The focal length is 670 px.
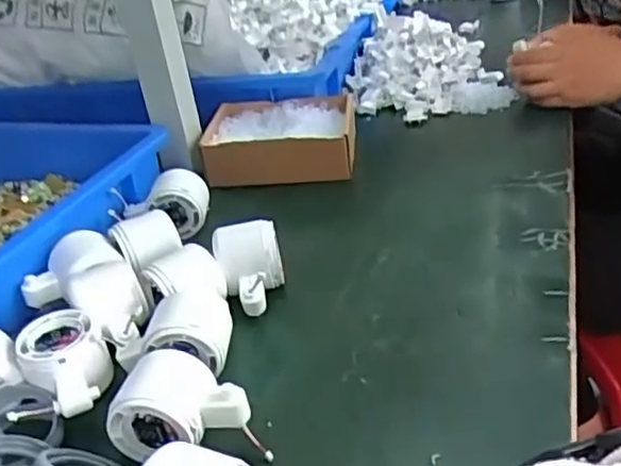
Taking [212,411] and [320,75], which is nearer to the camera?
[212,411]

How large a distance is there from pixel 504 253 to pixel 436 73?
53.2cm

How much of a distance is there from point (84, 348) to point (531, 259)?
37.0cm

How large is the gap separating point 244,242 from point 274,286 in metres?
0.05

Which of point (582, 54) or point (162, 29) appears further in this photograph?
point (582, 54)

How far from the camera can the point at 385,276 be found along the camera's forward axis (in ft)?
1.91

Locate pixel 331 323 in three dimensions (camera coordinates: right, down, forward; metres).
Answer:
(0.018, 0.077, 0.564)

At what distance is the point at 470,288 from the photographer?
1.820 feet

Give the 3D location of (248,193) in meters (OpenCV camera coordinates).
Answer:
(-0.071, -0.046, 0.772)

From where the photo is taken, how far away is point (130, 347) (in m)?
0.50

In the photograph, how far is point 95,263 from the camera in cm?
57.9

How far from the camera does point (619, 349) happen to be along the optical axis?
0.92 metres

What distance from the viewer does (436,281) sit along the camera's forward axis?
1.866 feet

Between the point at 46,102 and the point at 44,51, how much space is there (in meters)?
0.10

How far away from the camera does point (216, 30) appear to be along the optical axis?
33.64 inches

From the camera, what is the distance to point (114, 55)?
0.91m

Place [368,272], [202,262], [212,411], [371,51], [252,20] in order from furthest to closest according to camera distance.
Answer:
[371,51] → [252,20] → [368,272] → [202,262] → [212,411]

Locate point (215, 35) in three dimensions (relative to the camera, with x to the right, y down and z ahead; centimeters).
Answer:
(-12.1, -25.1, 85.5)

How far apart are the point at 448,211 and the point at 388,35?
20.82 inches

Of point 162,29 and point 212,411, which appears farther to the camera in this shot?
point 162,29

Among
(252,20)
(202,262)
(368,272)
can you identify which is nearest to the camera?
(202,262)

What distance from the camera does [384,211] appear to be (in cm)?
69.9

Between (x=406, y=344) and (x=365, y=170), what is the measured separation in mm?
332
